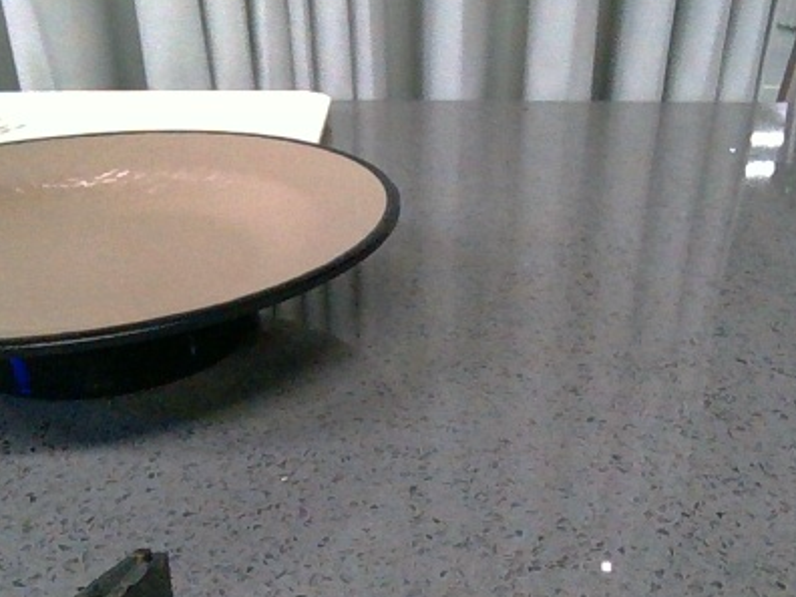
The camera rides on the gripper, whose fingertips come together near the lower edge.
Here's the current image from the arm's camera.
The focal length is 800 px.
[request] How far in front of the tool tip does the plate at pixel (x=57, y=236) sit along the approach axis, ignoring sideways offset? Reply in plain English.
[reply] Along the gripper's pointing direction, the plate at pixel (x=57, y=236) lies ahead of the fingertips by 24.6 centimeters.
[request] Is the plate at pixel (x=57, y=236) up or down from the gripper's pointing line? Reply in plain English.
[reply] In the end effector's frame, the vertical direction toward the plate at pixel (x=57, y=236) is down.
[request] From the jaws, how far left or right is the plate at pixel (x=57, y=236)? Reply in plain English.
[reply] The off-center distance of the plate at pixel (x=57, y=236) from the gripper centerline is 15.9 centimeters left.
